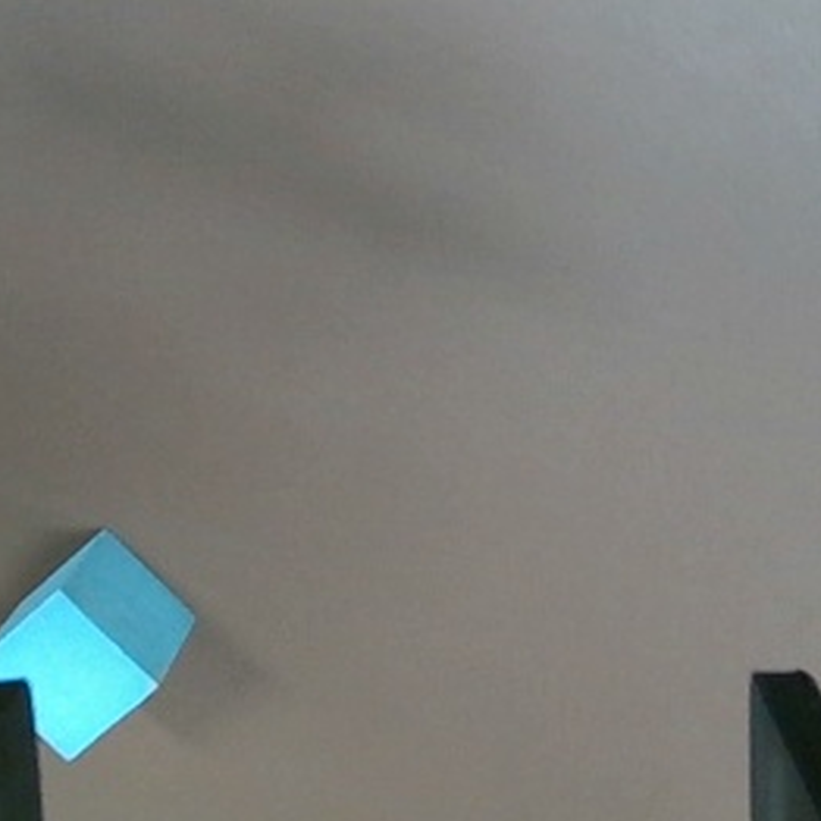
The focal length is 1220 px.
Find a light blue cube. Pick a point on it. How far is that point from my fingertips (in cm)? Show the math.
Where the fingertips would meet: at (397, 690), depth ≈ 16.4 cm
Light blue cube: at (98, 634), depth ≈ 51.3 cm
Forward = object depth − fingertip depth = 51.3 − 16.4 = 34.9 cm
Right of the fingertips ≈ -15.0 cm
Down from the fingertips ≈ 10.4 cm
Total distance = √(forward² + right² + down²) = √(34.9² + (-15.0)² + 10.4²) = 39.4 cm
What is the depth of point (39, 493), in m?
0.56
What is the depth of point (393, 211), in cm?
52.1
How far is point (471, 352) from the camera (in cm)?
53.3
